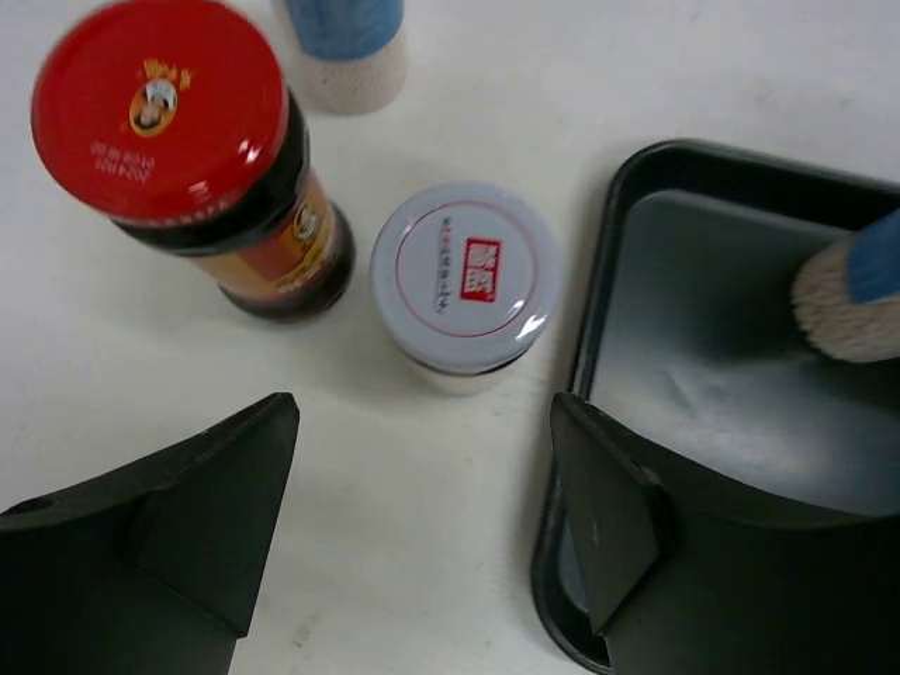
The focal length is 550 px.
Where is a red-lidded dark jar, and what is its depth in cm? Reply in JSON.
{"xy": [166, 120], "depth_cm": 14.0}
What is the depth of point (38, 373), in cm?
26.5
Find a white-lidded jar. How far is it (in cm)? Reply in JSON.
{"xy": [464, 270], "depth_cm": 17.4}
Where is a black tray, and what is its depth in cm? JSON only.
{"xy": [692, 183], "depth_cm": 27.3}
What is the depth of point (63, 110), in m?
0.139
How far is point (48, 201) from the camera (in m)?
0.281
